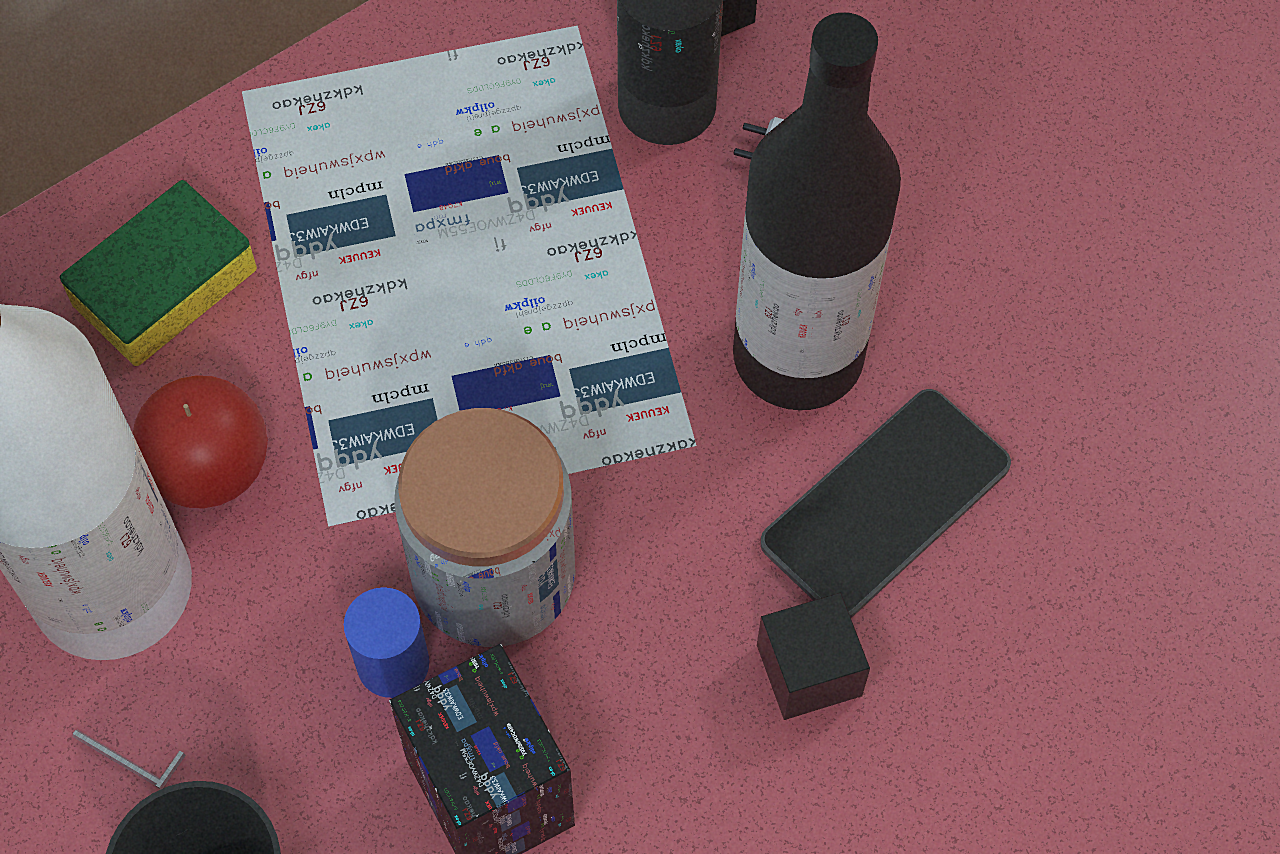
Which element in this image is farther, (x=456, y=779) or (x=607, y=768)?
(x=607, y=768)

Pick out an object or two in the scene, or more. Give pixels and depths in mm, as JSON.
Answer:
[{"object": "box", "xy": [485, 757], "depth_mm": 1064}, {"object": "sponge", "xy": [159, 272], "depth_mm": 1255}]

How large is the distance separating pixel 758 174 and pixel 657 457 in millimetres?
211

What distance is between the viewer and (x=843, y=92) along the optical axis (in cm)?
101.6

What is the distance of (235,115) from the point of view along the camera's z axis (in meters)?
1.342

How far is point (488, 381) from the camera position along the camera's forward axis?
1.263 metres

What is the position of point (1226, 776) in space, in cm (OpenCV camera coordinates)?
(30.8, 18.4, 116.4)

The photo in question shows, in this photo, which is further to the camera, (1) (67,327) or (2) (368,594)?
(2) (368,594)

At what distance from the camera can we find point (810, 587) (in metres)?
1.200

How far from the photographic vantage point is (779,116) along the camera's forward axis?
4.410 feet

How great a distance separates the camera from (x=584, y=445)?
4.088 ft

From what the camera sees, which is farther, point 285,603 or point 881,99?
point 881,99

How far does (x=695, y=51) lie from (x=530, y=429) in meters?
0.271

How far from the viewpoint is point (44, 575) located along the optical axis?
108.1 cm

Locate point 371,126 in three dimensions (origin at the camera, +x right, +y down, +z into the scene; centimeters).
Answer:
(-16.2, -18.2, 133.9)

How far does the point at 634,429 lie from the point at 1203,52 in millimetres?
437

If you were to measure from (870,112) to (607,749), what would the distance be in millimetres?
432

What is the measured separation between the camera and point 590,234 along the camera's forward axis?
1307mm
